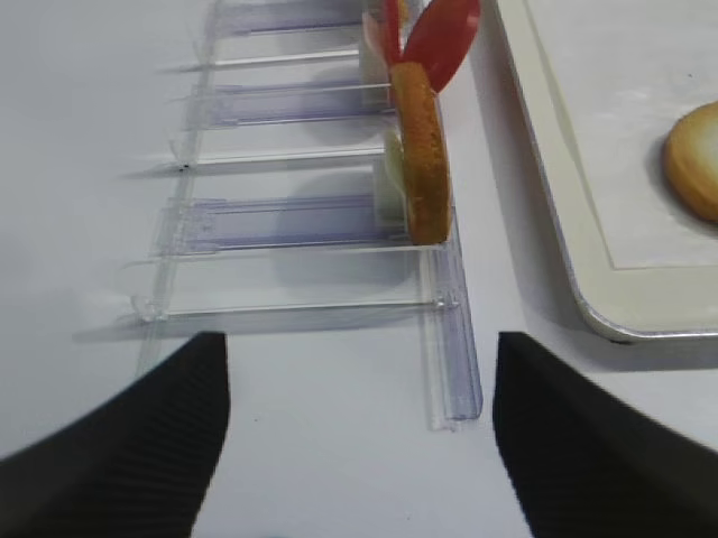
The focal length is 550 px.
In camera coordinates, the spot at pixel [213, 246] has a depth of 0.347 meters.
The estimated depth of the spot at pixel [666, 288] from the camera is 0.306 meters.
From the look of it, the spot at pixel [68, 308] is 0.330 meters from the camera.
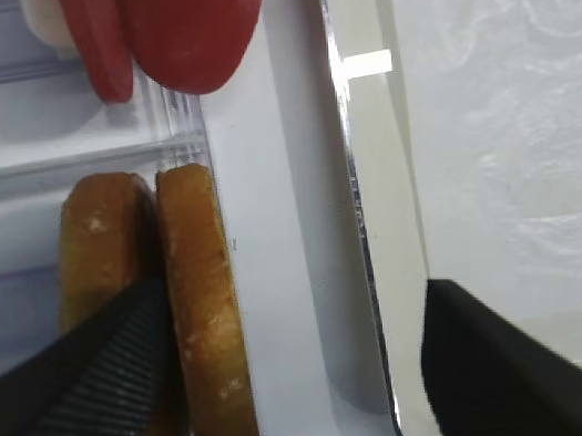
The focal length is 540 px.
In camera coordinates, the spot at pixel [264, 43] has a depth of 0.233 meters.
The estimated depth of the spot at pixel [21, 122] from the camera is 0.225 meters.
From the look of it, the spot at pixel [22, 230] is 0.229 meters from the camera.
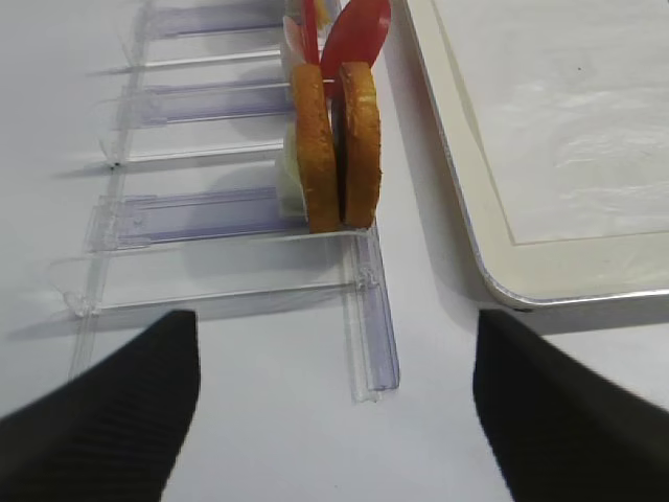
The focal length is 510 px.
In camera coordinates, the spot at pixel [423, 263] has a depth of 0.322 meters.
The estimated depth of the spot at pixel [412, 220] from the camera is 0.341 meters.
From the look of it, the spot at pixel [492, 106] is 0.393 meters from the camera.
